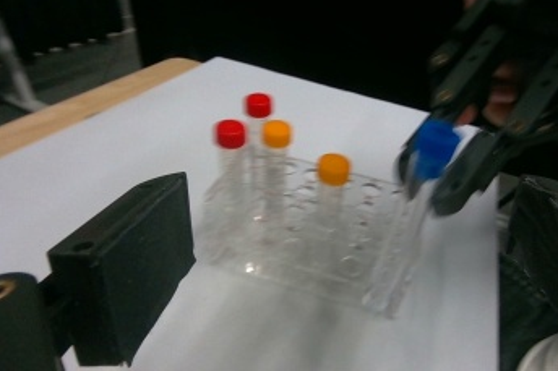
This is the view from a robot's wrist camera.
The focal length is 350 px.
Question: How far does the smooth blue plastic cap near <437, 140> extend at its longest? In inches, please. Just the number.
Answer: 0.9

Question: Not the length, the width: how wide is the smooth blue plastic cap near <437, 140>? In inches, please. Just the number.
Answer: 0.5

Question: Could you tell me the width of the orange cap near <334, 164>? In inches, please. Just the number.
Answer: 0.7

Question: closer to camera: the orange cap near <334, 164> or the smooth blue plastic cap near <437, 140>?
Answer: smooth blue plastic cap

